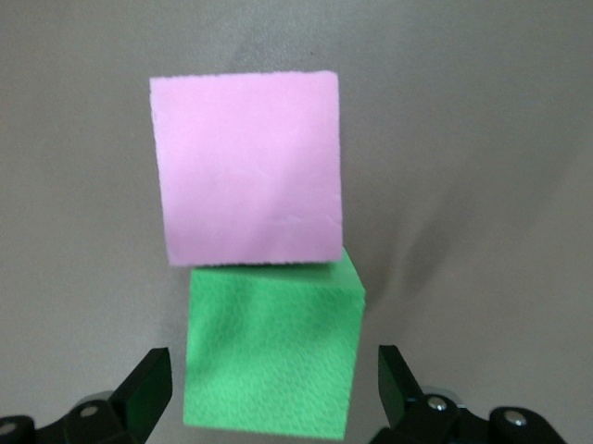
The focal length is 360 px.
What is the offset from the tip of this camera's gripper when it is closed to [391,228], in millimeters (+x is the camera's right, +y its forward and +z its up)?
(57, 14, 57)

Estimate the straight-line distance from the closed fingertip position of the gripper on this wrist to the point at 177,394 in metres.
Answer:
0.07

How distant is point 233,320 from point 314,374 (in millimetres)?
33

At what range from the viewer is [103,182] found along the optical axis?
17.4cm

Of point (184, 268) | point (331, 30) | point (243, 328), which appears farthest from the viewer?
point (184, 268)

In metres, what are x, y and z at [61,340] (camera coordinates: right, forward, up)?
(-0.126, 0.188, -0.062)

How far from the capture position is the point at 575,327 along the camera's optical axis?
0.611 feet

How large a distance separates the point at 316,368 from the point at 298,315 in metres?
0.02

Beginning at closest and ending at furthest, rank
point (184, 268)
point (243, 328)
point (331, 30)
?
1. point (243, 328)
2. point (331, 30)
3. point (184, 268)

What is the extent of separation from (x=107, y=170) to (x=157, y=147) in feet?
0.25

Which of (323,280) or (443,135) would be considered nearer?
(323,280)

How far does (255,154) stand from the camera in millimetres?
114

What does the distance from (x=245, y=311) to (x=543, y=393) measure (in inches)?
7.10

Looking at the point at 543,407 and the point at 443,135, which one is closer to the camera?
the point at 443,135

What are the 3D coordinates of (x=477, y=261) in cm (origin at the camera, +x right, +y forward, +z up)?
(9.0, 18.0, -1.9)

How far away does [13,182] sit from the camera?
0.570ft

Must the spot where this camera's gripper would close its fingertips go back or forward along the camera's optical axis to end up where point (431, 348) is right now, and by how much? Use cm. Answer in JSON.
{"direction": "forward", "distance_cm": 2.5}

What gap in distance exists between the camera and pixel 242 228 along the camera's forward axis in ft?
0.39

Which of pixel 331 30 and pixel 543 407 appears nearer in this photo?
pixel 331 30

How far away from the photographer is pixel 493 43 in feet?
0.53

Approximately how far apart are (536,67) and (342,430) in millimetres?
177

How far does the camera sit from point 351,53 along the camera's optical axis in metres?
0.16

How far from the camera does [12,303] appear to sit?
0.606 feet

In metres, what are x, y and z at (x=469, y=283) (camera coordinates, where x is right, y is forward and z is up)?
(0.087, 0.182, -0.031)

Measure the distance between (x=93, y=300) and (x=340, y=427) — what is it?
0.14 metres

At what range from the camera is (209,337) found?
4.65 inches

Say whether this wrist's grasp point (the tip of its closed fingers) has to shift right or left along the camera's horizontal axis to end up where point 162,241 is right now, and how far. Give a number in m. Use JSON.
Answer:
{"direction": "left", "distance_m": 0.057}
